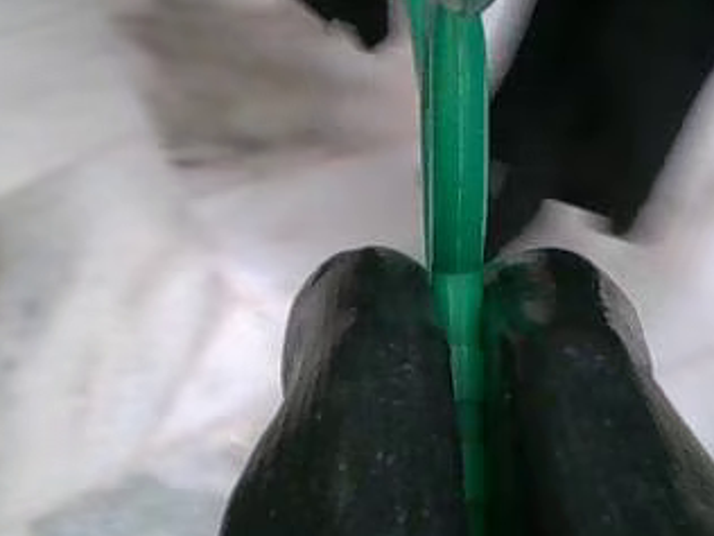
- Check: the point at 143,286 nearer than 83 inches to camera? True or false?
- True
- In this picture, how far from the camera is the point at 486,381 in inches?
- Around 3.1 inches
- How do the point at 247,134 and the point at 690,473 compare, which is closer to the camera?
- The point at 690,473
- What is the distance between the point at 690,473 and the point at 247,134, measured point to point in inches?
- Around 34.2 inches
